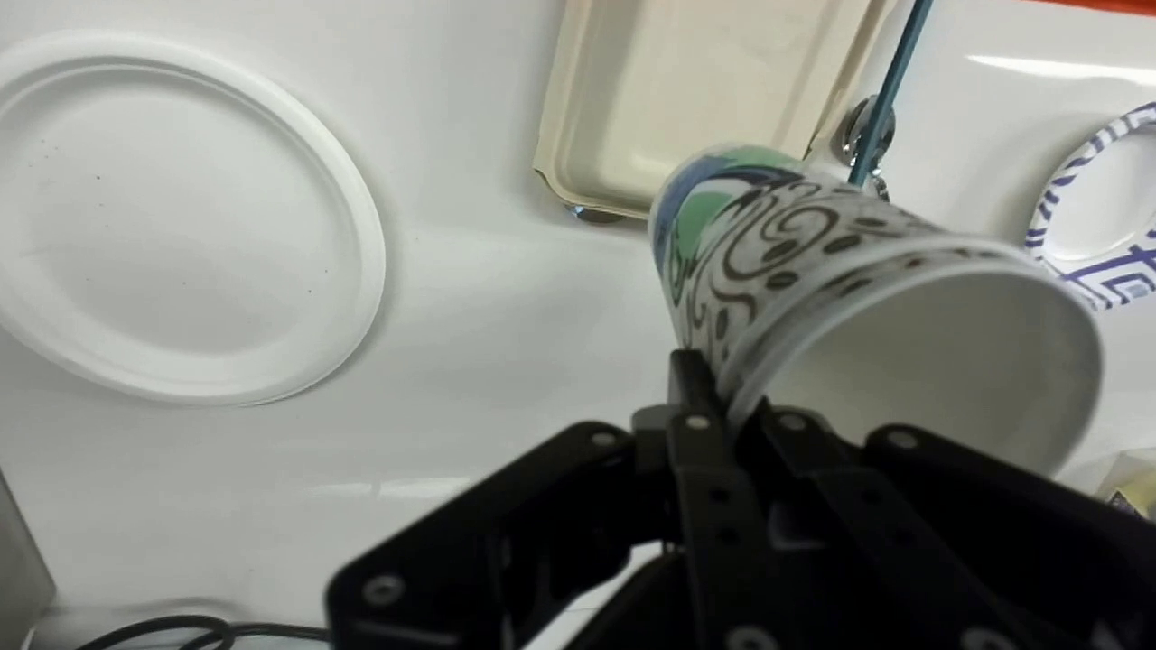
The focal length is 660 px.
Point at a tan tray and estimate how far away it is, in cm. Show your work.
Pixel: (694, 80)
Edges: (543, 109), (831, 109)
Apparent size = 831 - 543 = 288 px
Physical size ~ 14.6 cm
Depth = focal length * physical size / apparent size = 660 * 14.6 / 288 = 33.5 cm
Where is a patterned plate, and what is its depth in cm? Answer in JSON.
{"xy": [1102, 199], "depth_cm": 45.7}
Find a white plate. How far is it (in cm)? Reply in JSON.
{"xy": [181, 225], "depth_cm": 38.6}
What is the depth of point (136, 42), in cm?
32.8
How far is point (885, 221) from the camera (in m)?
0.147
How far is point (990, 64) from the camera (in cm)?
39.9
